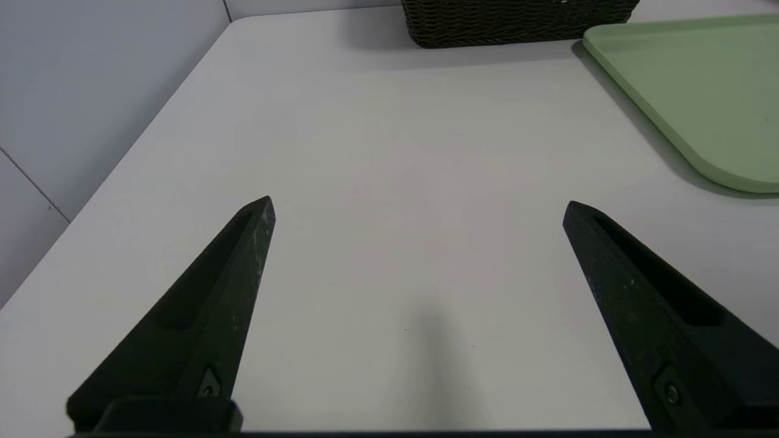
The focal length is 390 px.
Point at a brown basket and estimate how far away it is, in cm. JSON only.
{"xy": [447, 23], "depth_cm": 40.7}
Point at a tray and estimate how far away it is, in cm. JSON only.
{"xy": [694, 67], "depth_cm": 35.9}
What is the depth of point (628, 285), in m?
0.090
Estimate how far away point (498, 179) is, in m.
0.269
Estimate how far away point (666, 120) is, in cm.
28.4
